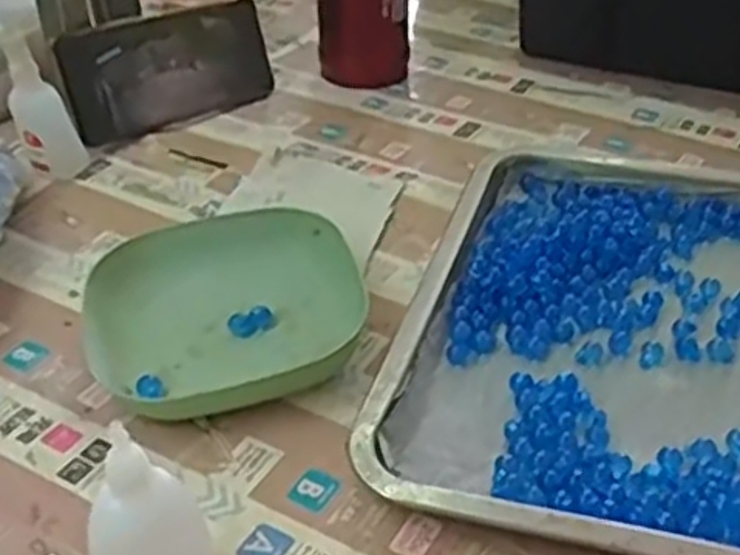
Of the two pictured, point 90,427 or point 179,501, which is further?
point 90,427

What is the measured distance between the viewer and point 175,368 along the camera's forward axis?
51.8cm

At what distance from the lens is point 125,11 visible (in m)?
0.701

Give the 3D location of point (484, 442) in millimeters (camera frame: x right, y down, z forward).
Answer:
(55, 80, 459)

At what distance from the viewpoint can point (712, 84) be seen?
0.775 m

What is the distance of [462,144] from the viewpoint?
704mm

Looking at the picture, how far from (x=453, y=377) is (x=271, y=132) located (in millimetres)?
293

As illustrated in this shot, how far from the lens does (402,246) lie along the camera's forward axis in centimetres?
59.6

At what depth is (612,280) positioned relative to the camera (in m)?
0.550

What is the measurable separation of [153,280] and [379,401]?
0.535ft

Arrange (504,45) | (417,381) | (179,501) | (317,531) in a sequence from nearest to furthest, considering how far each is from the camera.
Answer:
1. (179,501)
2. (317,531)
3. (417,381)
4. (504,45)

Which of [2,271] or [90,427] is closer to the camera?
[90,427]

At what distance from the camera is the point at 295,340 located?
529mm

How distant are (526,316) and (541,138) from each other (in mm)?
224

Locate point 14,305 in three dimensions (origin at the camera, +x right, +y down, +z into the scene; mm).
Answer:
(-204, 16, 574)

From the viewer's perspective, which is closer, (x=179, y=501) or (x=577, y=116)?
(x=179, y=501)

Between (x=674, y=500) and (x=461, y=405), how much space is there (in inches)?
4.62

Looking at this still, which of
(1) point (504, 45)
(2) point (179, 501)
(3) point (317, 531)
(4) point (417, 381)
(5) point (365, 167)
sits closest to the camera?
(2) point (179, 501)

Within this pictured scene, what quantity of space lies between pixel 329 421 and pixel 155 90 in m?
0.331

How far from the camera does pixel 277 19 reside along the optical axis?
913 mm

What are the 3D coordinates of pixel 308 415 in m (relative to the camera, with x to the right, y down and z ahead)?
(-0.031, 0.069, 0.487)

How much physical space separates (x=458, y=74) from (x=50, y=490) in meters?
0.494

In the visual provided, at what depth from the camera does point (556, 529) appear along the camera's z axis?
0.399 m
